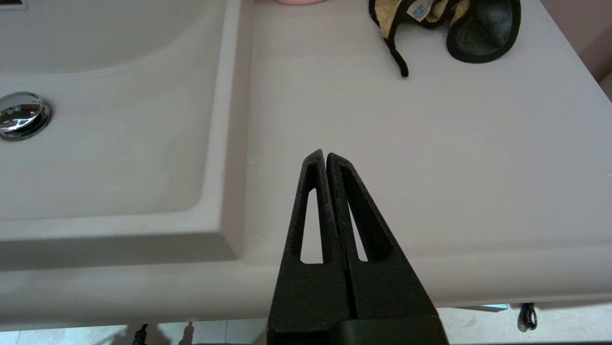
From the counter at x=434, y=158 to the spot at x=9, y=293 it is 34.8 cm.
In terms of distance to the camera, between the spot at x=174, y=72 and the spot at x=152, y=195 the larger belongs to the spot at x=174, y=72.
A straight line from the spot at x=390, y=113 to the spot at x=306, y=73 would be 9.7 cm long.
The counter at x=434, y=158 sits 28.2 cm from the camera.
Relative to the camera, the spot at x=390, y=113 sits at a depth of 30.7 cm.
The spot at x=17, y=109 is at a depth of 37.5 cm.
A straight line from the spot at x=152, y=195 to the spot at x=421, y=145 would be 24.8 cm long.
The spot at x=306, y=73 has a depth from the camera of 33.6 cm.
